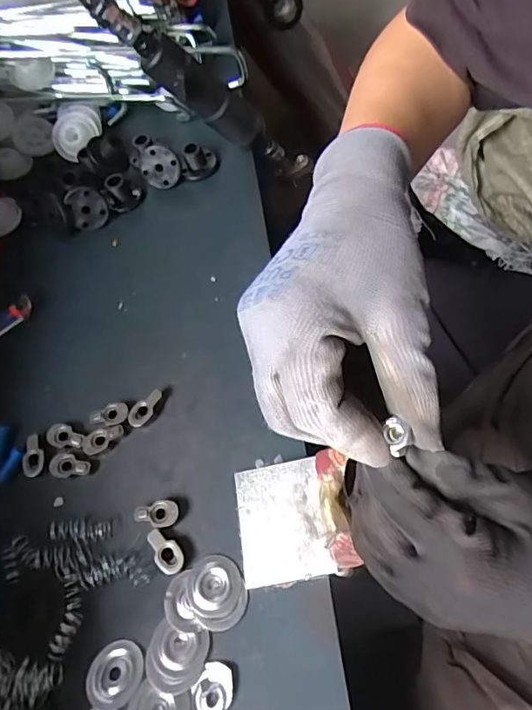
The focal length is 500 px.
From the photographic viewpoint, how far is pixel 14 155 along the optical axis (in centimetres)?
53.3

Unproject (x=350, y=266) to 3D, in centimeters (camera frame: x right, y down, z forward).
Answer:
(3.4, -3.6, 19.3)

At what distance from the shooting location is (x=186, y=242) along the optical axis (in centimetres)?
46.8

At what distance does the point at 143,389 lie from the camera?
411 mm

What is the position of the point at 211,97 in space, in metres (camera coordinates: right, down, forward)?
(-0.051, -0.238, 0.440)

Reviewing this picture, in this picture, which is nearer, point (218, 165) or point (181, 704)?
point (181, 704)

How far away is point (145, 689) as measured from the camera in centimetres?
32.1

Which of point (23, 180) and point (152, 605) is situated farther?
point (23, 180)

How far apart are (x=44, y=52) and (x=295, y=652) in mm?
594

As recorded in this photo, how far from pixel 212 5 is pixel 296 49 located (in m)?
0.259

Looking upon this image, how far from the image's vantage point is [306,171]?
1.799 feet

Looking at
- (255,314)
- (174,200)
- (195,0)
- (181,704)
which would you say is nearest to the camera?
(255,314)

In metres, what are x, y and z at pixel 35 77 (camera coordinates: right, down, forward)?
(-0.246, -0.296, 0.512)

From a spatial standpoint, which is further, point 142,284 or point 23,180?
point 23,180

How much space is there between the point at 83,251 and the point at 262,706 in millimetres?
396

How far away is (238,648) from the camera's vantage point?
32.6 cm

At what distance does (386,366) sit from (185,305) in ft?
0.892

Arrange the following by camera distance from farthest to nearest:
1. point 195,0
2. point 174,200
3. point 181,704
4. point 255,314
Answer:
point 195,0 → point 174,200 → point 181,704 → point 255,314

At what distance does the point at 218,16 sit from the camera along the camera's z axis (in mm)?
605

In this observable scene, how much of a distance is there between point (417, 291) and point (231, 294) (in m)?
0.253

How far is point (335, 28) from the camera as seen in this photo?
1.180m

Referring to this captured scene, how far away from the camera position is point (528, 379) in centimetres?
45.3

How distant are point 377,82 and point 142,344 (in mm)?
277
